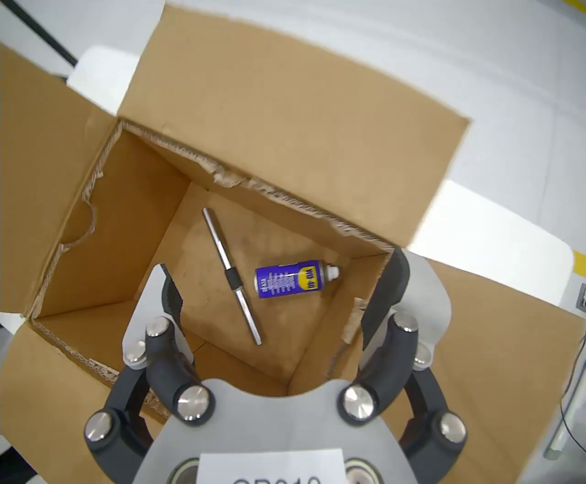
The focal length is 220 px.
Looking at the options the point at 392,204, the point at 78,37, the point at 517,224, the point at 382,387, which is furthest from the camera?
the point at 78,37

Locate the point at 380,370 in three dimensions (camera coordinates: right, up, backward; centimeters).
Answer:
(2.8, -3.8, -6.6)

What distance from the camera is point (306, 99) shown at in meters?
0.188

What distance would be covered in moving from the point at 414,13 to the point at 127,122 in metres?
1.593

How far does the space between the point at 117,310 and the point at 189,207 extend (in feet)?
0.586

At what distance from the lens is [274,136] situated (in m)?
0.193

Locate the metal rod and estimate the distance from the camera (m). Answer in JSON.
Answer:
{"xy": [231, 274], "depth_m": 0.330}

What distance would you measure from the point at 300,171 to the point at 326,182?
25mm

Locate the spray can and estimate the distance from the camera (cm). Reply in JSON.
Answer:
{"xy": [294, 279], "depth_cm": 29.5}

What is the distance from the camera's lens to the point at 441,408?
71 mm

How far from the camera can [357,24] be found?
1.039m

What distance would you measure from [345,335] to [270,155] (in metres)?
0.180

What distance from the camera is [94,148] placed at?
8.32 inches

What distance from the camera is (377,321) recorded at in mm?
88

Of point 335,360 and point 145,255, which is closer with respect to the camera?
point 335,360

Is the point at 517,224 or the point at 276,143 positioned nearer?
the point at 276,143

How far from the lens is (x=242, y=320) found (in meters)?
0.342

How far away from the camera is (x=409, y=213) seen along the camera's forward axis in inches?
7.22

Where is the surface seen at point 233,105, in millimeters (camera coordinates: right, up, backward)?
(-49, 125, -196)
